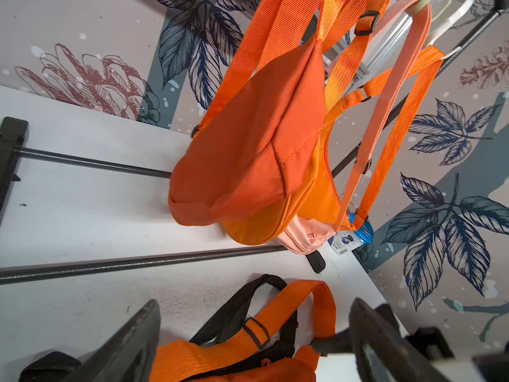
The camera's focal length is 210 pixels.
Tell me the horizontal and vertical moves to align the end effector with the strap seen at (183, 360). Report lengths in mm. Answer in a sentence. To aim the arm at the strap seen at (183, 360), jog it 76 mm to the left and 175 mm down.
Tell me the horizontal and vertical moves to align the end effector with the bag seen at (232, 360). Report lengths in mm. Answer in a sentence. To aim the arm at the bag seen at (232, 360), jog it 27 mm to the left and 227 mm down.
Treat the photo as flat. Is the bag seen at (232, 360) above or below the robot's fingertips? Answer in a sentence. In the photo, the bag seen at (232, 360) is below the robot's fingertips.
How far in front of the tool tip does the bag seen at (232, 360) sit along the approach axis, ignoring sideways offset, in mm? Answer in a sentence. Along where the gripper points, the separation between its tips and the bag seen at (232, 360) is 92 mm.
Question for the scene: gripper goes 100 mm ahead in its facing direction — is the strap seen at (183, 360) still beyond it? no
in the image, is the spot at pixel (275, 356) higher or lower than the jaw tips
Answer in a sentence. In the image, the spot at pixel (275, 356) appears lower than the jaw tips.
